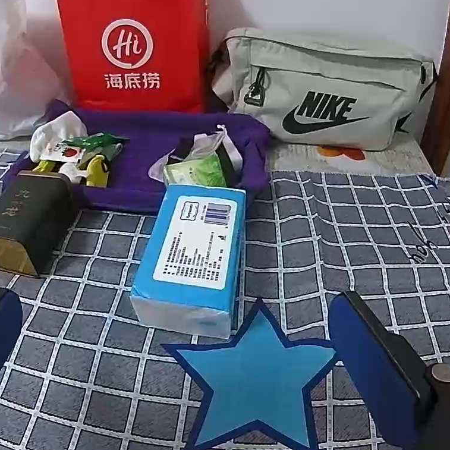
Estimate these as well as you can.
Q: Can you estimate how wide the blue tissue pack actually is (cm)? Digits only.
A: 9.0
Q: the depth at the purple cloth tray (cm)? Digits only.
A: 61.3
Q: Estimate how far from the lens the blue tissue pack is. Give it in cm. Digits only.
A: 31.8
